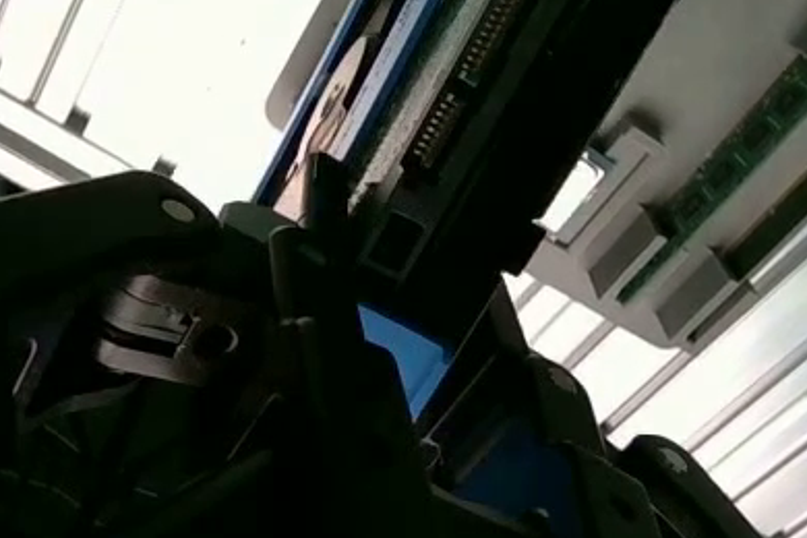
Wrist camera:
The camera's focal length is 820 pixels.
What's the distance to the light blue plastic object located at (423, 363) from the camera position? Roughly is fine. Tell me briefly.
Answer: Somewhere near 12 cm.
